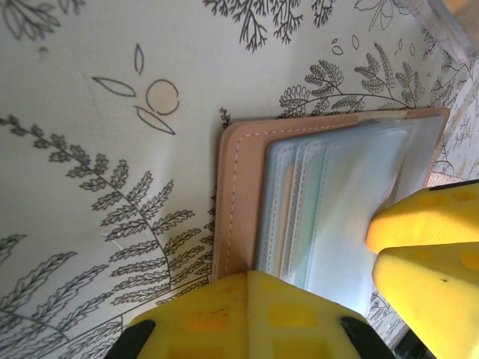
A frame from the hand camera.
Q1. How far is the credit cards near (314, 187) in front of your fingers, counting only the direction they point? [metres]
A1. 0.018

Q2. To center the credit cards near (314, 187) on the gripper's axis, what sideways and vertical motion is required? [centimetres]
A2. right by 2.2; up by 2.7

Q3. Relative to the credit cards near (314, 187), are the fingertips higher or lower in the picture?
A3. lower

